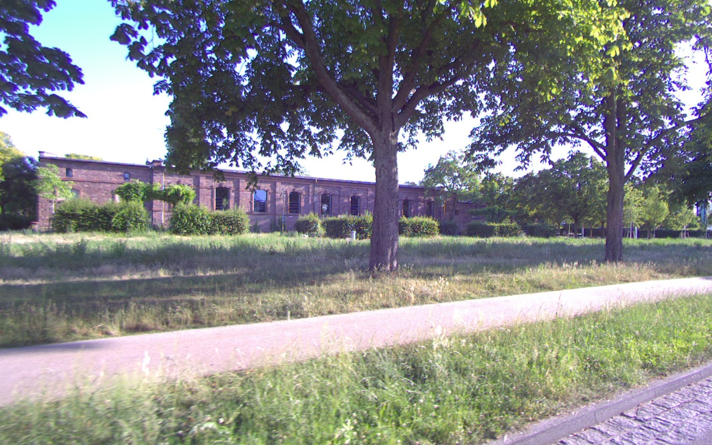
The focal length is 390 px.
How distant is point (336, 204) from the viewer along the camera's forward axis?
5107cm

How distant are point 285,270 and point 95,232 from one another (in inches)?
882

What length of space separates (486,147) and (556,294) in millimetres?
8143

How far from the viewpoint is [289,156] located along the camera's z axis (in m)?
11.9

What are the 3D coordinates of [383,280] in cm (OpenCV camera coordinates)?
(61, 120, 850)

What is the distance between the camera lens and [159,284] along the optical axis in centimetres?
758

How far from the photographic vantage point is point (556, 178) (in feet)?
180

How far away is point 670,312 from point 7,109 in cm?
1194

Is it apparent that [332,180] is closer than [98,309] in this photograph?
No

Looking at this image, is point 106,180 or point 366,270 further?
point 106,180

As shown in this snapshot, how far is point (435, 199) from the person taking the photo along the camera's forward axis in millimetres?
55181

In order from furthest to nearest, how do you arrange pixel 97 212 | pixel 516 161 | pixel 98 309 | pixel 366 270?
pixel 97 212, pixel 516 161, pixel 366 270, pixel 98 309

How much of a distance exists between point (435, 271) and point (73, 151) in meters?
57.0

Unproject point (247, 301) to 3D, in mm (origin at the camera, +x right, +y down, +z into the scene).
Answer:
(-1855, 1304, 6733)

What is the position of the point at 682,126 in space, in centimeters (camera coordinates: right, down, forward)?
(1115, -316, 1345)

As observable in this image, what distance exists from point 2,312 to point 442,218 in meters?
49.5

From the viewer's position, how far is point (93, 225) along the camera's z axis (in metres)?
25.9

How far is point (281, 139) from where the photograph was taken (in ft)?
31.9

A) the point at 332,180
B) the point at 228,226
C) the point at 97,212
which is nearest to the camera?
the point at 97,212

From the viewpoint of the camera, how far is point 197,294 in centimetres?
695

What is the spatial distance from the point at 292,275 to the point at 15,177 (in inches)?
1703

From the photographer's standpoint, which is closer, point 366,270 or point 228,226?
point 366,270

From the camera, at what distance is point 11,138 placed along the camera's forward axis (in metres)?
35.3
